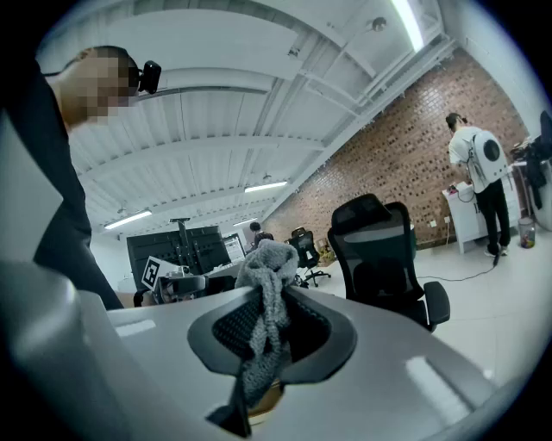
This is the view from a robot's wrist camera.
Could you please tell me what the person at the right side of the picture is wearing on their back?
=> A white backpack
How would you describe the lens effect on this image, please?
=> Strong fisheye distortion with dark corners
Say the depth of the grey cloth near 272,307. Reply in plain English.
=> Its depth is about 0.09 m.
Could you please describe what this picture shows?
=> A fisheye view of an office-like room with a brick wall, where a grey cloth is held by a dark gripper above a pale surface, with office chairs and people around.
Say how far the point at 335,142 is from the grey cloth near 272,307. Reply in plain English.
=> About 3.28 m.
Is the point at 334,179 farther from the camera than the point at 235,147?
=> Yes
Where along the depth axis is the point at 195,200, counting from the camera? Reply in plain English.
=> Maybe 2.90 m.
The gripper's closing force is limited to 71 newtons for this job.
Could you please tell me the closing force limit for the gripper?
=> The gripper's closing force limit is 71 newtons.
